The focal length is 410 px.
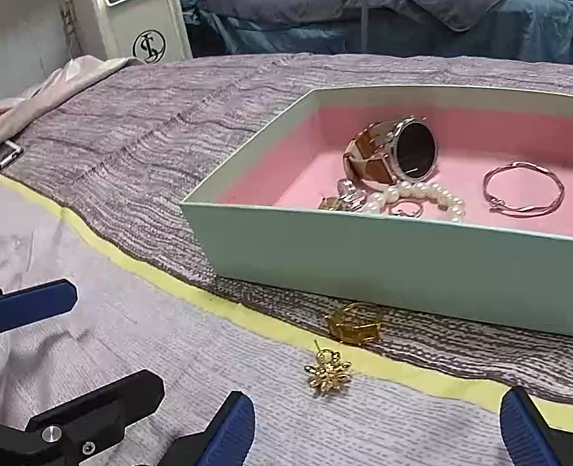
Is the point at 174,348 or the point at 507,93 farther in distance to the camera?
the point at 507,93

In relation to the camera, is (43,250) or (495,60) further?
(495,60)

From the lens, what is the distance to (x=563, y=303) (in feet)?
0.401

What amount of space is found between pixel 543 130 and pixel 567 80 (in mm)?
180

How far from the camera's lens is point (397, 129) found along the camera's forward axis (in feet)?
0.746

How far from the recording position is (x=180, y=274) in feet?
0.788

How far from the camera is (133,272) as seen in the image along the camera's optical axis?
9.95 inches

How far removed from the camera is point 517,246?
4.72 inches

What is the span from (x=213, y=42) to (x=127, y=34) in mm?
510

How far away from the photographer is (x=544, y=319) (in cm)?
13.1

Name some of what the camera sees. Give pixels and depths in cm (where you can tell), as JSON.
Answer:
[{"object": "gold ring", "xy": [357, 321]}, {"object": "thin bangle", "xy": [521, 193]}, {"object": "flower-shaped earring", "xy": [327, 368], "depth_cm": 15.5}, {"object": "box", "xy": [419, 262], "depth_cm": 14.8}, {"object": "pearl bracelet", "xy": [423, 193]}, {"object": "watch", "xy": [396, 154], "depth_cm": 23.1}]

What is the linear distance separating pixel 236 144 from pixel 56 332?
0.216 m

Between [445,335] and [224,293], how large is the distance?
0.116m

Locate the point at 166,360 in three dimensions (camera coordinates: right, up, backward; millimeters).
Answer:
(-60, -59, -186)

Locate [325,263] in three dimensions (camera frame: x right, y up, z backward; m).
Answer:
(0.016, -0.013, -0.175)

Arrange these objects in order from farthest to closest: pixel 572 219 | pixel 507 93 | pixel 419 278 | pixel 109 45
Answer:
pixel 109 45 > pixel 507 93 > pixel 572 219 > pixel 419 278

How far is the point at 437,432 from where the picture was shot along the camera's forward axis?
0.396 ft

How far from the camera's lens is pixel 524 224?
0.190m
